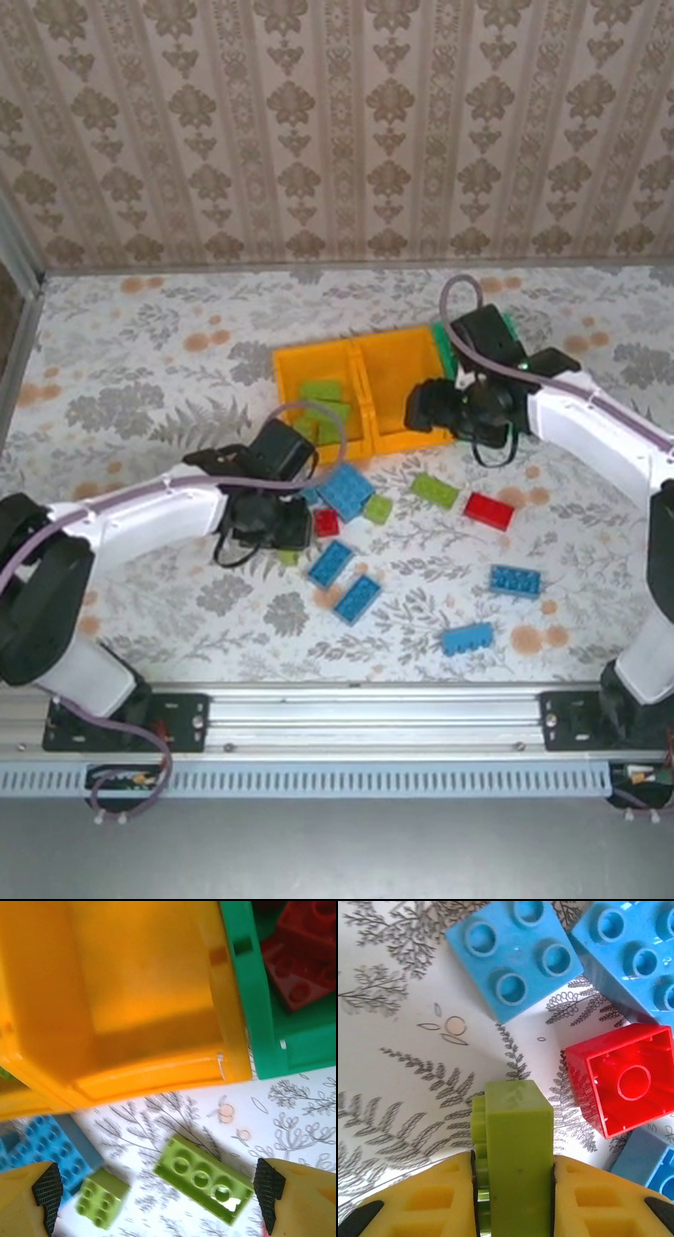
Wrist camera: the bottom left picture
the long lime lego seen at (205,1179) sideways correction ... 34 millimeters right
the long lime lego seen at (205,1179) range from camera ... 188 millimeters
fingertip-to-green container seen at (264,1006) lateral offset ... 43 millimeters right
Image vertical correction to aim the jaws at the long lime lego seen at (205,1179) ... down
